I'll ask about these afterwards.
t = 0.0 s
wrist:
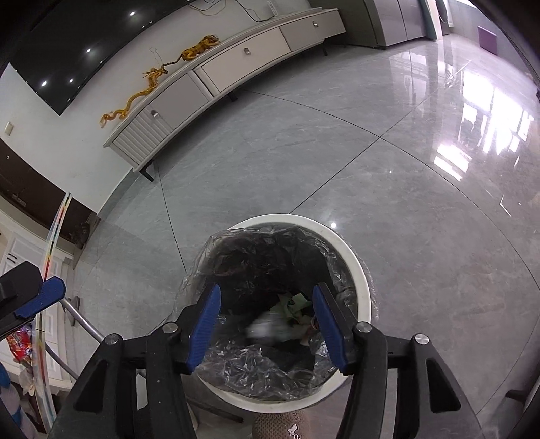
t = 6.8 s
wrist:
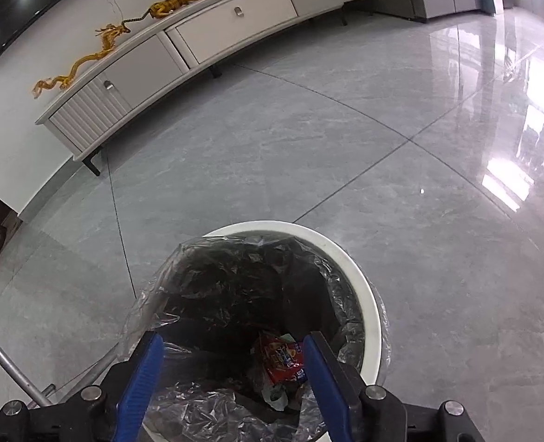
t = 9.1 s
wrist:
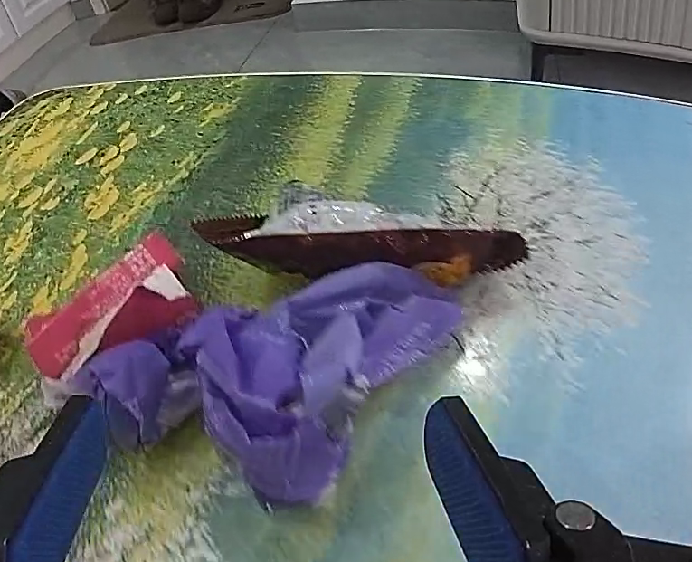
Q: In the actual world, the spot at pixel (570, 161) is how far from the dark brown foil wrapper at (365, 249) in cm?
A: The distance is about 12.3cm.
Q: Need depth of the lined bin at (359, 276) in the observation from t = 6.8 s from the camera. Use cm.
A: About 23.4cm.
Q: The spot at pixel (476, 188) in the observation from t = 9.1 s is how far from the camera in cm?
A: Roughly 24.3cm.
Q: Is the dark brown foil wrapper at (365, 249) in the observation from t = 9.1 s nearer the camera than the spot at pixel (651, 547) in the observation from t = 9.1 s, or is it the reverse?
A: The spot at pixel (651, 547) in the observation from t = 9.1 s.
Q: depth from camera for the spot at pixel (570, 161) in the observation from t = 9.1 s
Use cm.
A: Its depth is about 24.6cm.
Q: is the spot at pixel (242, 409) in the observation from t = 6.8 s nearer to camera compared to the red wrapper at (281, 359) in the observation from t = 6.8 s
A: yes
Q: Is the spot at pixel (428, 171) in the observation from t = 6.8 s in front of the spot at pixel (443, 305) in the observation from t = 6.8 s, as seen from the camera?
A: no
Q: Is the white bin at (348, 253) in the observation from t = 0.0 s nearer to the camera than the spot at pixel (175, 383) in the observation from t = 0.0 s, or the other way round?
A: Should be the spot at pixel (175, 383) in the observation from t = 0.0 s.
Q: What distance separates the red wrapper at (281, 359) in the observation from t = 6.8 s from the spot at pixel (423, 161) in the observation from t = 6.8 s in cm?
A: approx 56.3cm
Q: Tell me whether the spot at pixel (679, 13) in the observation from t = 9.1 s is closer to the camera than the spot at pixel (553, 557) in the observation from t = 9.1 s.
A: no
